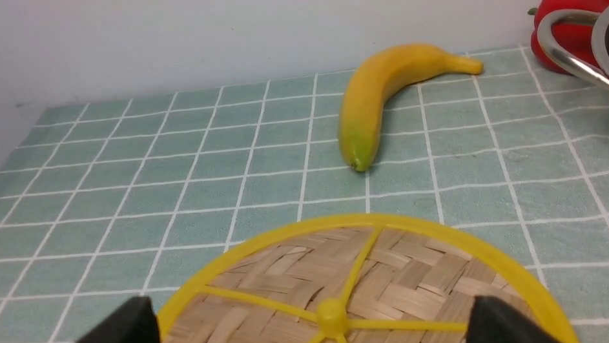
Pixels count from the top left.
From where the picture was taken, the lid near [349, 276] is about 30 cm away.
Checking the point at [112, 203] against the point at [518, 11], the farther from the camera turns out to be the point at [518, 11].
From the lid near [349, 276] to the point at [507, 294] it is 8 cm.
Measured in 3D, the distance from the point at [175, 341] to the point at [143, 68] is 32 cm.
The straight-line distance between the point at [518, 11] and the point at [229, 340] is 37 cm.
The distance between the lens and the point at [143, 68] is 54 cm.
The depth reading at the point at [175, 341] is 29 cm.
